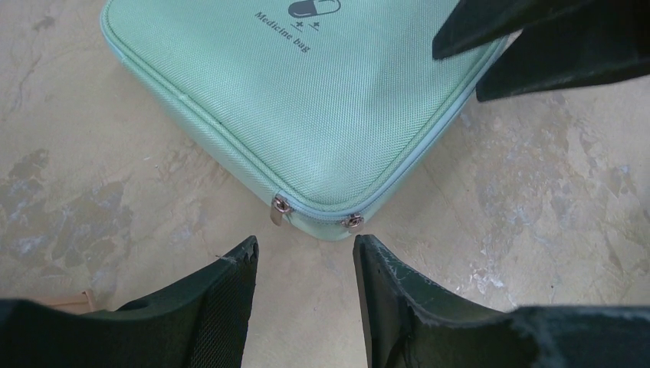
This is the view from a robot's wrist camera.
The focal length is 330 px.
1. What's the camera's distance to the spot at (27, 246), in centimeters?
Looks like 28.2 cm.
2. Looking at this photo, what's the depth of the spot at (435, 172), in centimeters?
About 30.0 cm.
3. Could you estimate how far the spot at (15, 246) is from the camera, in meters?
0.282 m.
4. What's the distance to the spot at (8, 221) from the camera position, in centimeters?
I'd say 28.8 cm.
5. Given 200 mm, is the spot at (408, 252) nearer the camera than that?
no
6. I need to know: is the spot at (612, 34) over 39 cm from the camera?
no
